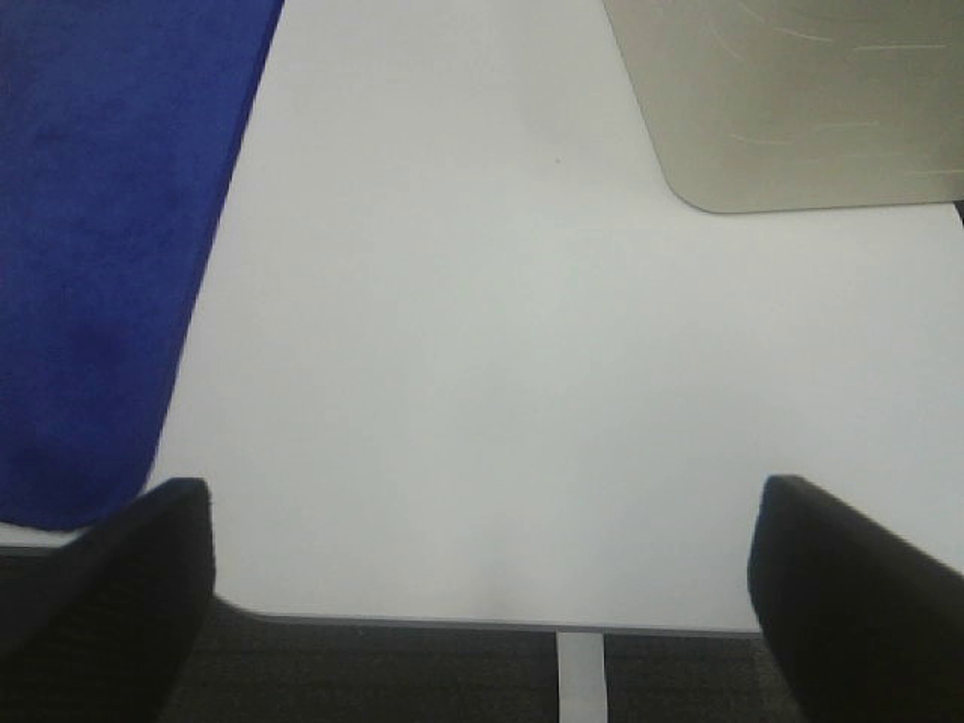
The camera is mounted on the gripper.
forward reach from the jaw tips to the towel near <106, 241> ... 298 mm
L/R offset from the jaws to the towel near <106, 241> ... 194 mm left
